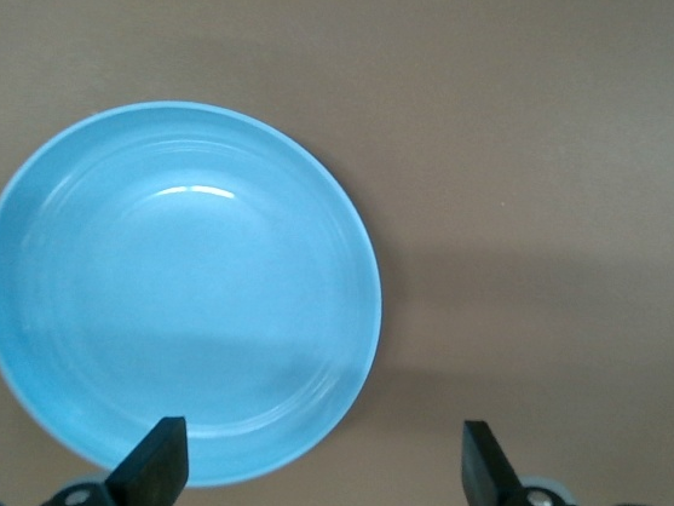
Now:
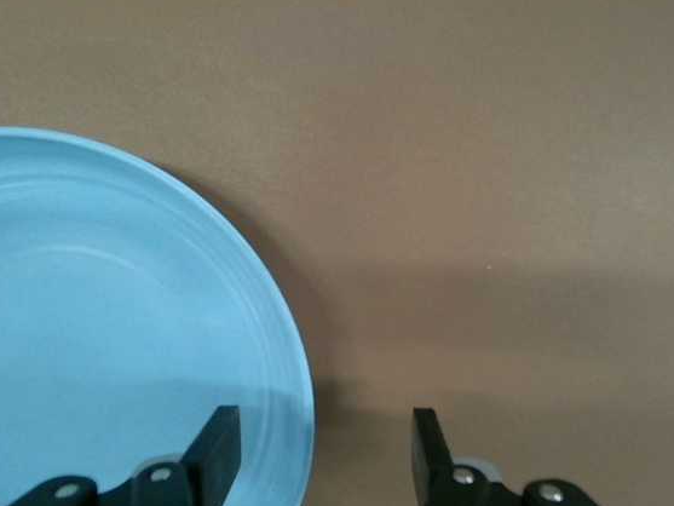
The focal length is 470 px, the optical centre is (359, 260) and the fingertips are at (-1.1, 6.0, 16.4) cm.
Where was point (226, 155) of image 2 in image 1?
[312, 121]
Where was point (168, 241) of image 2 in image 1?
[274, 184]
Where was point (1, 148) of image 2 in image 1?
[159, 116]
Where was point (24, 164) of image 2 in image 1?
[172, 127]
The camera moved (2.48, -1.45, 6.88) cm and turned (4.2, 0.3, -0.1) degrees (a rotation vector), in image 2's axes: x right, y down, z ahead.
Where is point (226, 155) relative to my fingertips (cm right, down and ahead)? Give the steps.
In image 1: (312, 121)
Lens distortion: small
Corrected for the turn = (312, 121) rotated by (-4.2, -0.3, 0.1) degrees = (311, 158)
Shift in x = 311 − 226 = 85 px
Pixels from centre = 311 − 359 = -48 px
Depth = (focal length × move right − pixels from centre × move ahead) ÷ shift = (470 × 2.48 − (-48) × 6.88) ÷ 85 = (1165.6 − (-330.24)) ÷ 85 = 1495.84 ÷ 85 = 17.6 cm
Right of the camera = (x − centre x) × depth ÷ focal length = (226 − 359) × 17.6 ÷ 470 = -5.0 cm
Down from the camera = (y − centre y) × depth ÷ focal length = (155 − 260) × 17.6 ÷ 470 = -3.9 cm
From the fingertips = (right, down, depth) − fingertips = (-5.0, -3.9, 17.6) − (-1.1, 6.0, 16.4) = (-3.9, -9.9, 1.2) cm
Between the fingers? no
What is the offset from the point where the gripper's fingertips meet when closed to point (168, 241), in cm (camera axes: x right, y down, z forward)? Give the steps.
In image 1: (274, 184)
Lens distortion: small
Corrected for the turn = (274, 184) rotated by (-4.2, -0.3, 0.1) degrees = (272, 219)
Shift in x = 272 − 168 = 104 px
Pixels from centre = 272 − 359 = -87 px
Depth = (focal length × move right − pixels from centre × move ahead) ÷ shift = (470 × 2.48 − (-87) × 6.88) ÷ 104 = (1165.6 − (-598.56)) ÷ 104 = 1764.16 ÷ 104 = 17.0 cm
Right of the camera = (x − centre x) × depth ÷ focal length = (168 − 359) × 17.0 ÷ 470 = -6.9 cm
Down from the camera = (y − centre y) × depth ÷ focal length = (241 − 260) × 17.0 ÷ 470 = -0.7 cm
From the fingertips = (right, down, depth) − fingertips = (-6.9, -0.7, 17.0) − (-1.1, 6.0, 16.4) = (-5.8, -6.7, 0.6) cm
Between the fingers? no
